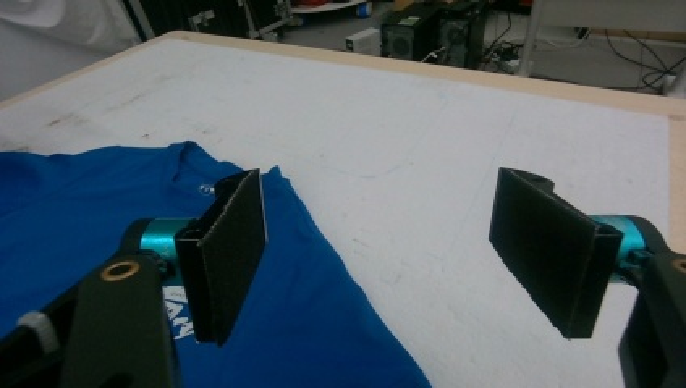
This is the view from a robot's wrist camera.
[INFO] pixel 340,253 distance to camera: 254mm
[INFO] depth offset pixel 219,52 relative to pixel 33,341: 543mm
[INFO] Euclidean distance pixel 47,115 to pixel 340,253: 501mm
[INFO] pixel 633,327 or pixel 512,37 in front: pixel 633,327
[INFO] viewer distance to pixel 47,115: 491mm
[INFO] viewer distance to pixel 322,88: 451mm
